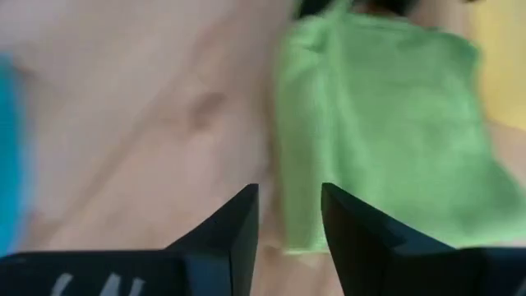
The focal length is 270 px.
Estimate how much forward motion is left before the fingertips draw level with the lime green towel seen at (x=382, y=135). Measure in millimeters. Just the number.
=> 97
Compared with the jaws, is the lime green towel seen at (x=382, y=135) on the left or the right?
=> right
